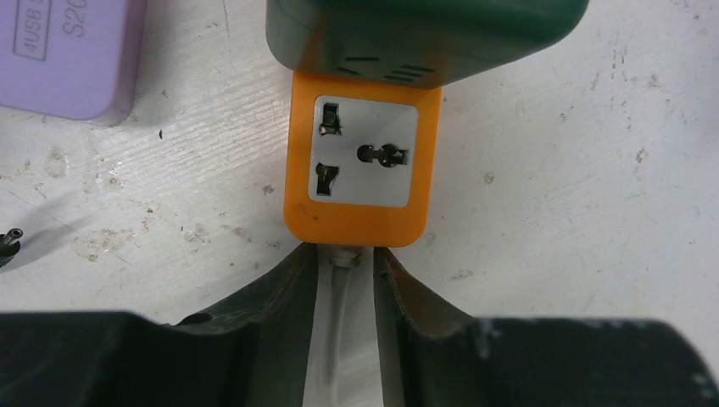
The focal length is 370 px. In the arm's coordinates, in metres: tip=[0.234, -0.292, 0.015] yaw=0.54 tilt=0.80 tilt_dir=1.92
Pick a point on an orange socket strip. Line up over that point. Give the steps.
Orange socket strip: at (323, 222)
Spot straight below the gripper: (344, 249)
Gap right in the picture ≈ -0.010 m
Gap up in the picture ≈ 0.014 m
Picture right, in the arm's axes = (cos(yaw), sin(yaw)) = (cos(0.54), sin(0.54)) = (0.858, 0.514)
Picture up, in the arm's axes = (-sin(yaw), cos(yaw)) = (-0.514, 0.858)
Move = gap right × picture right + gap up × picture up = -0.010 × (0.858, 0.514) + 0.014 × (-0.514, 0.858) = (-0.016, 0.007) m
Goal = tip + move = (0.234, -0.292) + (-0.016, 0.007) = (0.218, -0.285) m
Length of the move = √((-0.016)² + 0.007²) = 0.017 m
Lined up to begin with (within 0.02 m)? 0.017 < 0.02, so yes
